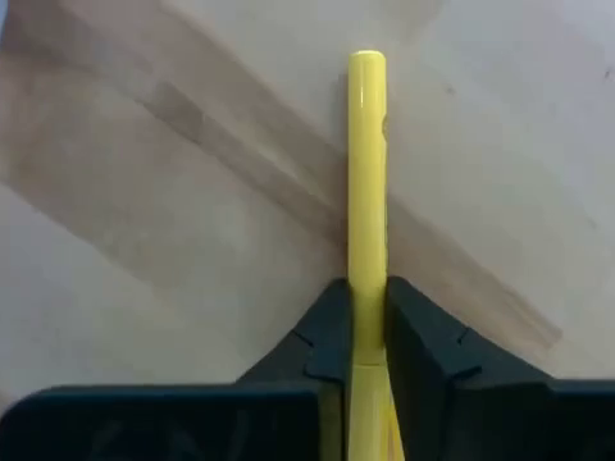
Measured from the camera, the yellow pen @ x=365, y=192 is 9.2 centimeters away.
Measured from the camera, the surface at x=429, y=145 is 9.5 centimeters away.
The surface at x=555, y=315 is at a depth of 10.1 centimeters.
